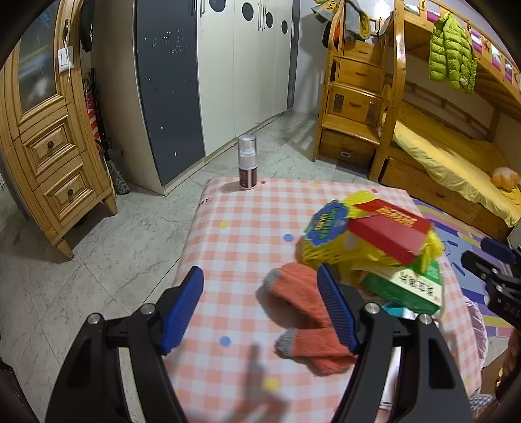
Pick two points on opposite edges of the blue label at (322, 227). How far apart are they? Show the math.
Real size ~ 6.2 cm
Endpoints: (308, 240), (347, 207)
Size in pixels = sqrt((347 - 308)**2 + (240 - 207)**2) = 51 px
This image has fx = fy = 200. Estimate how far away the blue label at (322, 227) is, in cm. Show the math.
Distance = focal length * real size / size in pixels = 200 * 6.2 / 51 = 24.3 cm
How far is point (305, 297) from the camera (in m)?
0.176
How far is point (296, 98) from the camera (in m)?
2.313
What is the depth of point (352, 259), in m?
0.201
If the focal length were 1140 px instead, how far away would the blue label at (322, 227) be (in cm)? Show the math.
Distance = focal length * real size / size in pixels = 1140 * 6.2 / 51 = 138.6 cm
